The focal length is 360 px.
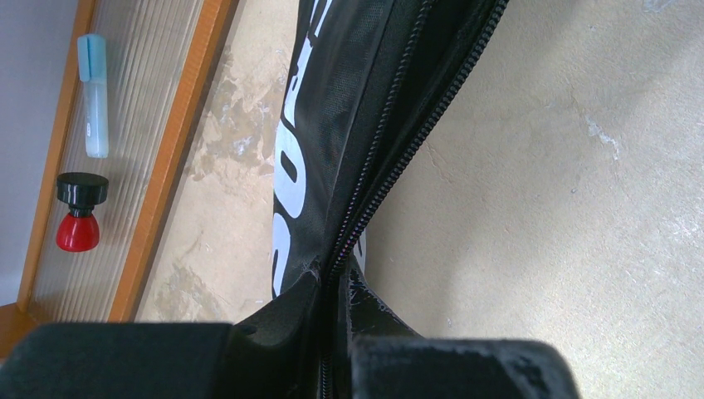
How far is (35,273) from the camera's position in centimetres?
44.5

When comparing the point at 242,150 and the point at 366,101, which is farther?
the point at 242,150

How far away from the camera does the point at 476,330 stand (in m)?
0.241

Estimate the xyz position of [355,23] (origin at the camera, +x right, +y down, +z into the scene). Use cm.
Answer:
(-0.1, -6.1, 12.2)

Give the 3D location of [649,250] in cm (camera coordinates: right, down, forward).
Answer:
(16.3, 2.7, 19.7)

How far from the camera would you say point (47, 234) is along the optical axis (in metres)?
0.428

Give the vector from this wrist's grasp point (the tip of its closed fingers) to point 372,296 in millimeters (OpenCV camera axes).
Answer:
(12, 1, -48)

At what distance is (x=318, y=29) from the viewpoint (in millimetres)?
163

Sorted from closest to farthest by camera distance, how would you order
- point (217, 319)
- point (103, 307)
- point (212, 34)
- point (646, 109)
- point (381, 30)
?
1. point (381, 30)
2. point (646, 109)
3. point (212, 34)
4. point (217, 319)
5. point (103, 307)

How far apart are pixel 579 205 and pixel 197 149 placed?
31.2 cm

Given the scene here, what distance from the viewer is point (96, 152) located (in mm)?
351

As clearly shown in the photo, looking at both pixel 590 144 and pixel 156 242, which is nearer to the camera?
pixel 590 144

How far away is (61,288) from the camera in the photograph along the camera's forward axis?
1.414 ft

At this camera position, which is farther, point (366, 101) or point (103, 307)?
point (103, 307)

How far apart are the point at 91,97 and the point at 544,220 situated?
0.409 metres

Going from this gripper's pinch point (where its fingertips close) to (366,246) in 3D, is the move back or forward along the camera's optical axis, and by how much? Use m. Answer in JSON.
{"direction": "forward", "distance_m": 0.121}

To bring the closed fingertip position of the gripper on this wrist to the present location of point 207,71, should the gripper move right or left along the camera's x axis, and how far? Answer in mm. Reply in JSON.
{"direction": "left", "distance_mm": 121}

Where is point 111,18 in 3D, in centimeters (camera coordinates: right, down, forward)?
(-24.9, -18.7, 35.8)

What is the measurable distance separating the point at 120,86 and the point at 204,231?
17.9cm

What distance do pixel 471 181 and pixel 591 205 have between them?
0.069m

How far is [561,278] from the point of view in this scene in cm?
21.6

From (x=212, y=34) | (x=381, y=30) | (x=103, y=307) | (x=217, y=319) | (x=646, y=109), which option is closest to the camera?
(x=381, y=30)

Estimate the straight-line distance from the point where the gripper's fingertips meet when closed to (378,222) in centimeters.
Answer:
11.8

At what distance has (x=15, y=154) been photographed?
0.393m

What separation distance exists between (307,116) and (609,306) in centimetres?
20.2

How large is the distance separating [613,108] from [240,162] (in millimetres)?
273

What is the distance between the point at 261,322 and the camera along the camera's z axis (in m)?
0.080
